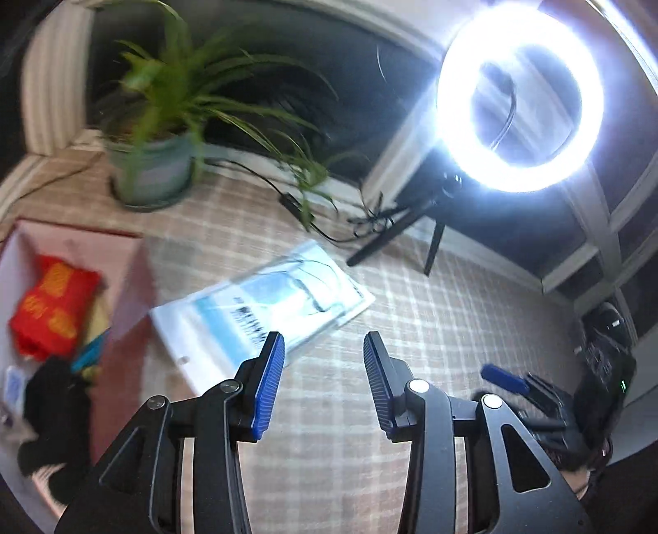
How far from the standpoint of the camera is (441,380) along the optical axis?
1.055 feet

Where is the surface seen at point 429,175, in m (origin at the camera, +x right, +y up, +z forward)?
(0.182, 0.170, 0.389)

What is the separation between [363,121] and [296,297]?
1.016 feet

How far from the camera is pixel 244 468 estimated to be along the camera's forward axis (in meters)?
0.179

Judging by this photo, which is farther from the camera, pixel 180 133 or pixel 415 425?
pixel 180 133

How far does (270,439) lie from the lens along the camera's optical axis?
20.7 centimetres

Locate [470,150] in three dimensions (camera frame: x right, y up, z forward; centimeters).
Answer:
(17.3, 14.5, 23.9)

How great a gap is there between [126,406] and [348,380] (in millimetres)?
236

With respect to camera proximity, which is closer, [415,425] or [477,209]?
[415,425]

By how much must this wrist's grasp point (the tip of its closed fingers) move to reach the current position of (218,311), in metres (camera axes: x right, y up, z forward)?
(-0.110, -0.005, 0.117)

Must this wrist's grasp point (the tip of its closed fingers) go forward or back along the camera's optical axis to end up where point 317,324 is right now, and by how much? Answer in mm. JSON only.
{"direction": "forward", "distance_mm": 156}

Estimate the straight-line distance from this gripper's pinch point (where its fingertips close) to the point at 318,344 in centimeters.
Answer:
16.7

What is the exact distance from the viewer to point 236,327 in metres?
0.243

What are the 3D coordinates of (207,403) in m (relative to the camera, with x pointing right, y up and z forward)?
(-0.035, -0.040, 0.064)

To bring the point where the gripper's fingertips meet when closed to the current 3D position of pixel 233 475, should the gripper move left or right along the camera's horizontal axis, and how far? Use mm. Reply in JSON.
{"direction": "left", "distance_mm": 21}

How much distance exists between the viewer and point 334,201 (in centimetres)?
46.2

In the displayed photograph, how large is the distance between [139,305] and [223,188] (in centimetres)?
25.7

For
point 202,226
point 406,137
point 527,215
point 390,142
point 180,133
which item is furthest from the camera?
point 527,215

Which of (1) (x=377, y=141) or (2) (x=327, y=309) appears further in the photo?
(1) (x=377, y=141)

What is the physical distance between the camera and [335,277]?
330mm

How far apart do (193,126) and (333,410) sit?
0.360 m

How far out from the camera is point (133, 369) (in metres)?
0.165

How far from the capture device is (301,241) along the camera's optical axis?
37.5cm

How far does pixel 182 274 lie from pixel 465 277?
1.757 feet

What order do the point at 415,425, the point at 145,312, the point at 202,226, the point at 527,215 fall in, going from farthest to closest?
1. the point at 527,215
2. the point at 202,226
3. the point at 145,312
4. the point at 415,425

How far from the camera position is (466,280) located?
497 mm
